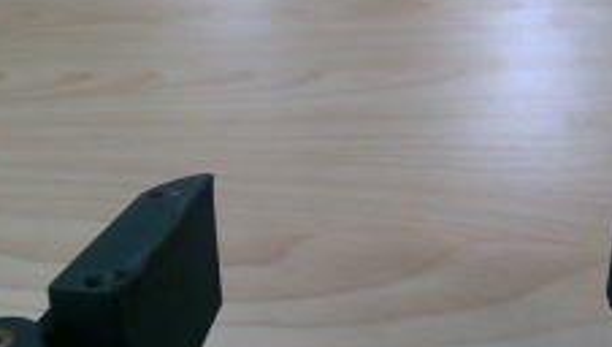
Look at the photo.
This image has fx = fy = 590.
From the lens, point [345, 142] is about 24 cm away.
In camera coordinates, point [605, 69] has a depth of 24 cm.
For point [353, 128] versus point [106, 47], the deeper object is point [106, 47].
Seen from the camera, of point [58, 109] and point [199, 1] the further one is point [199, 1].
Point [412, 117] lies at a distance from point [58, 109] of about 17 cm.
